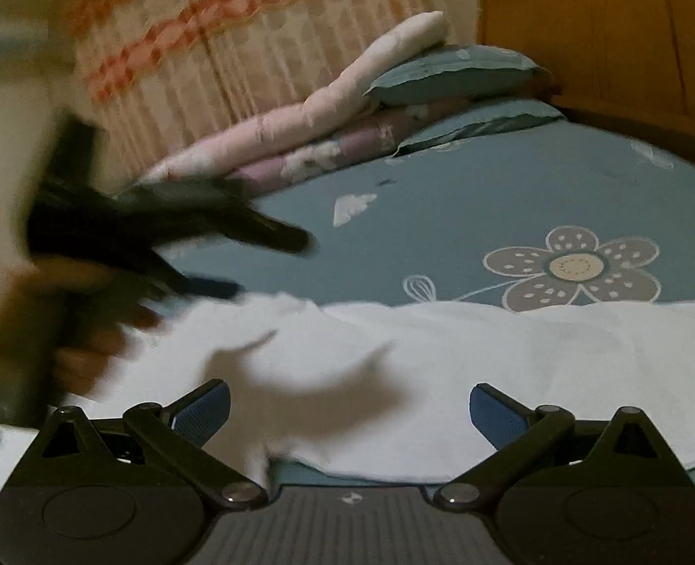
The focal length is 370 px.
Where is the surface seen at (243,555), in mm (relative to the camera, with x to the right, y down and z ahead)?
(-15, 39, 40)

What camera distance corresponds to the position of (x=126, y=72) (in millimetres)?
1918

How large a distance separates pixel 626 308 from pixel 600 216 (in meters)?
0.17

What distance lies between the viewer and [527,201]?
401mm

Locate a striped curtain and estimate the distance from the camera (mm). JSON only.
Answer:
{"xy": [245, 40], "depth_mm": 1865}

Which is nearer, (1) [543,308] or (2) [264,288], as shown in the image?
(1) [543,308]

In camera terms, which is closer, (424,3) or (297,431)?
(297,431)

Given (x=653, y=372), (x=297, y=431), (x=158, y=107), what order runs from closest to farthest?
(x=653, y=372)
(x=297, y=431)
(x=158, y=107)

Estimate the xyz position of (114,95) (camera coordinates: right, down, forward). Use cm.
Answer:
(-167.1, -135.4, 200.8)

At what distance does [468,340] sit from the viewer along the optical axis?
0.751 ft

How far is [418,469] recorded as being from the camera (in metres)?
0.17

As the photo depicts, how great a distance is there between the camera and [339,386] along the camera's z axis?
0.24m

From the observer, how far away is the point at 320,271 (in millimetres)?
417

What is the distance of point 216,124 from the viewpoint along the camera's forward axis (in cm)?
218.1

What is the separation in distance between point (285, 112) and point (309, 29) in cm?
143.8

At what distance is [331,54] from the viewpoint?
6.298 feet

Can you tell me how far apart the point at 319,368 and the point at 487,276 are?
0.529 feet

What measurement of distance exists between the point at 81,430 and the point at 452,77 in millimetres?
930
